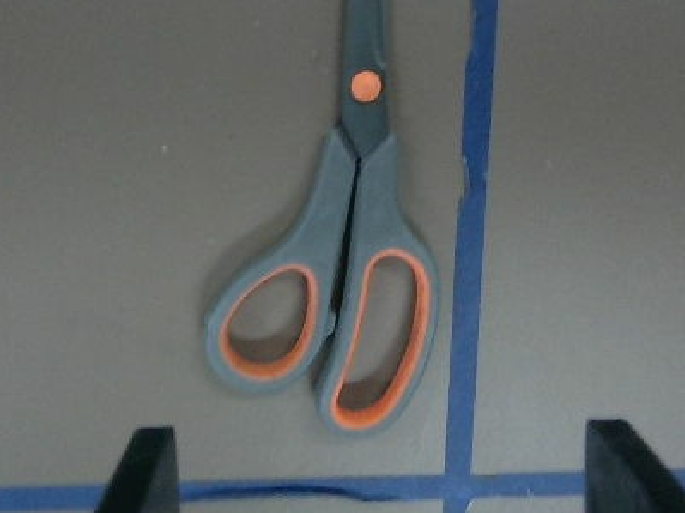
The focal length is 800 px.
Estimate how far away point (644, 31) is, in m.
0.27
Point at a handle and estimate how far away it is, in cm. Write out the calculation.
Location: (380, 232)
Edge pixels: (345, 279), (438, 297)
Size in the image = sqrt((438 - 345)^2 + (297 - 279)^2) = 95 px
Real size ≈ 3.4 cm
Depth = focal length * real size / size in the image = 800 * 3.4 / 95 = 28.6 cm
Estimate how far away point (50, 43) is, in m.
0.26
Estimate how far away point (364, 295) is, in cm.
27.9
